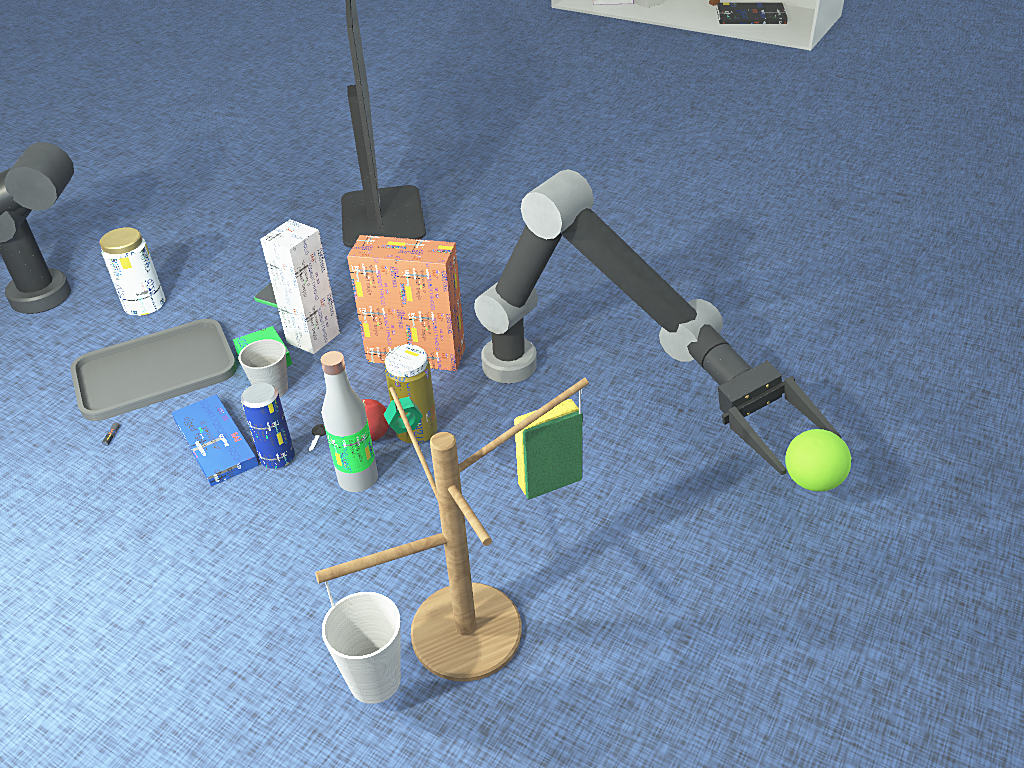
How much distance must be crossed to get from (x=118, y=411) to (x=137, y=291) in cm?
27.4

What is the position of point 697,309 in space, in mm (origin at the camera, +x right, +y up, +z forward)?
(286, 115, 1407)

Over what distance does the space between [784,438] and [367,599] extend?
27.73 inches

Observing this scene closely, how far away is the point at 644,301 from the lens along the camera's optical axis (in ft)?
4.435

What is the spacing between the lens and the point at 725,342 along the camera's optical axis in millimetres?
1366

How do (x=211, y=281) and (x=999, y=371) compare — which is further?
(x=211, y=281)

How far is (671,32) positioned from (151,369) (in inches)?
71.88

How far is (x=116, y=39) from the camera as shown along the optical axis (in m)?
2.779

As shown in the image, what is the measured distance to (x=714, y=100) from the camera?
7.528ft

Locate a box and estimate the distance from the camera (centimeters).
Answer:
[214,440], 140.3 centimeters

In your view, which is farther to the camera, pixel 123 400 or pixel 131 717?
pixel 123 400

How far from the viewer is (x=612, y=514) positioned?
50.81 inches

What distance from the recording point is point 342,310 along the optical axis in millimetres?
1683

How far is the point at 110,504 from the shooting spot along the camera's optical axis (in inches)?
52.83

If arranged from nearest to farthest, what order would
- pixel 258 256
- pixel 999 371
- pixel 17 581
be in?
pixel 17 581
pixel 999 371
pixel 258 256

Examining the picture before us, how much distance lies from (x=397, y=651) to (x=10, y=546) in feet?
2.148

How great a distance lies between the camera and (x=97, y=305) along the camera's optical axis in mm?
1725

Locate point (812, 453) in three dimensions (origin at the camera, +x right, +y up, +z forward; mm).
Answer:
(389, -90, 1181)

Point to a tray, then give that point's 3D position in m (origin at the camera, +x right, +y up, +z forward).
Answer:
(151, 369), at (-0.621, 0.025, 1.570)
